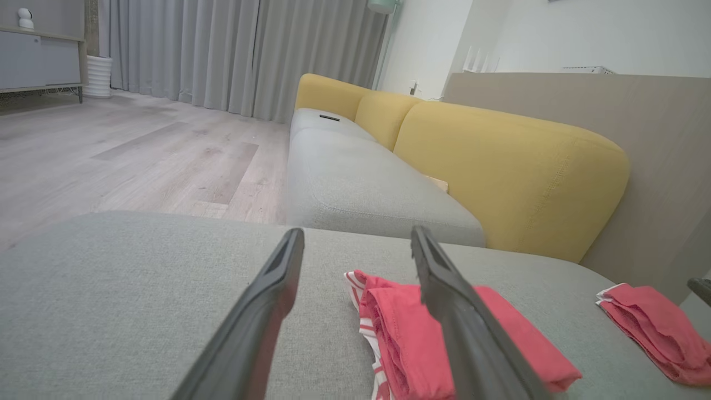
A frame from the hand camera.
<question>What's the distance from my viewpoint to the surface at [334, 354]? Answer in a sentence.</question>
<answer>It's roughly 24.5 cm from the lens.</answer>
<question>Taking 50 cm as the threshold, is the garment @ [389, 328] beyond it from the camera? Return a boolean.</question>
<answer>False</answer>
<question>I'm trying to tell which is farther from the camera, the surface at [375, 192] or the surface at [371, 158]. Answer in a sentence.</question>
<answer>The surface at [371, 158] is the farther one.</answer>
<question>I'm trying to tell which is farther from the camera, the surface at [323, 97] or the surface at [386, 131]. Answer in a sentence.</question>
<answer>The surface at [323, 97] is more distant.</answer>
